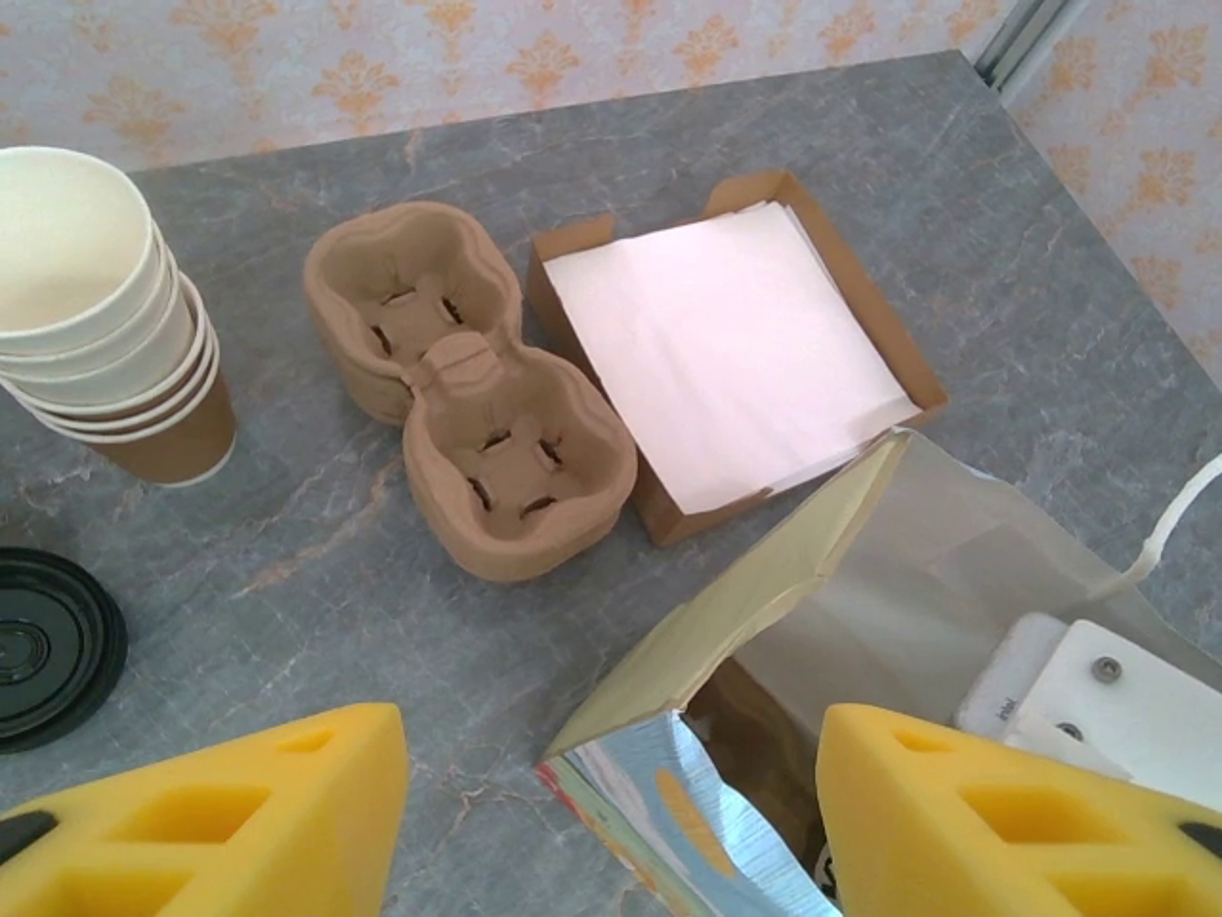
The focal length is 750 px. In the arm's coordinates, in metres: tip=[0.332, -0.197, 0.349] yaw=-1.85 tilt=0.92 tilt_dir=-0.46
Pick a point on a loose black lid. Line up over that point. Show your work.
Loose black lid: pixel (46, 640)
Spot straight below the gripper: (477, 800)
Error right in the picture ≈ -0.209 m
Error up in the picture ≈ 0.069 m
Picture right, in the arm's axes = (cos(yaw), sin(yaw)) = (cos(-1.85), sin(-1.85)) = (-0.276, -0.961)
Picture up, in the arm's axes = (-sin(yaw), cos(yaw)) = (0.961, -0.276)
Move = error right * picture right + error up * picture up = -0.209 * (-0.276, -0.961) + 0.069 * (0.961, -0.276) = (0.124, 0.182) m
Goal = tip + move = (0.332, -0.197) + (0.124, 0.182) = (0.456, -0.015) m
Length of the move = sqrt(0.124^2 + 0.182^2) = 0.220 m
Already lined up (within 0.02 m)? 0.220 >= 0.02, so no
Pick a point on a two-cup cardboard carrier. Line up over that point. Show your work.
Two-cup cardboard carrier: pixel (468, 390)
Spot straight below the gripper: (477, 800)
Error right in the picture ≈ -0.021 m
Error up in the picture ≈ 0.192 m
Picture right, in the arm's axes = (cos(yaw), sin(yaw)) = (cos(-1.85), sin(-1.85)) = (-0.276, -0.961)
Picture up, in the arm's axes = (-sin(yaw), cos(yaw)) = (0.961, -0.276)
Move = error right * picture right + error up * picture up = -0.021 * (-0.276, -0.961) + 0.192 * (0.961, -0.276) = (0.190, -0.033) m
Goal = tip + move = (0.332, -0.197) + (0.190, -0.033) = (0.522, -0.230) m
Length of the move = sqrt(0.190^2 + (-0.033)^2) = 0.193 m
Already lined up (within 0.02 m)? 0.193 >= 0.02, so no
